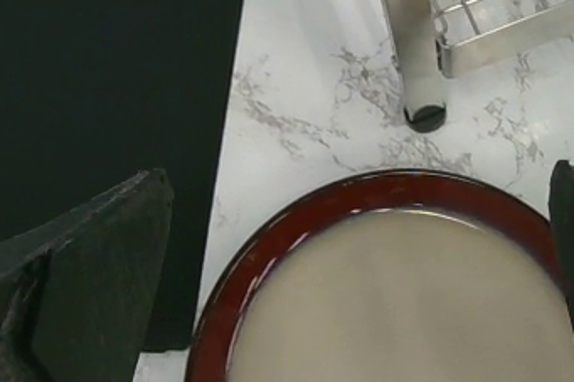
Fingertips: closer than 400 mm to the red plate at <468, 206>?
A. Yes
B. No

A.

